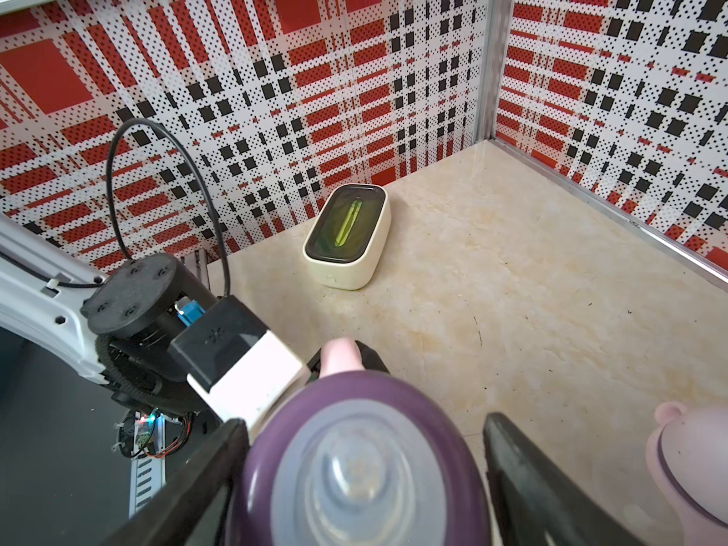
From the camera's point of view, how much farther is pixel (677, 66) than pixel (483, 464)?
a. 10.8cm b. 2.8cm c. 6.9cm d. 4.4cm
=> c.
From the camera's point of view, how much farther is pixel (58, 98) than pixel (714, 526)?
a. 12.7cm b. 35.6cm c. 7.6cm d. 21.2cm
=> d.
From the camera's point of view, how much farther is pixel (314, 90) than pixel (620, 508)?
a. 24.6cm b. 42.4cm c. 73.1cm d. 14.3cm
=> a.
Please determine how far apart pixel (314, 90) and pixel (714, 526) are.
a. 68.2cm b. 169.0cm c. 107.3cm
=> a.
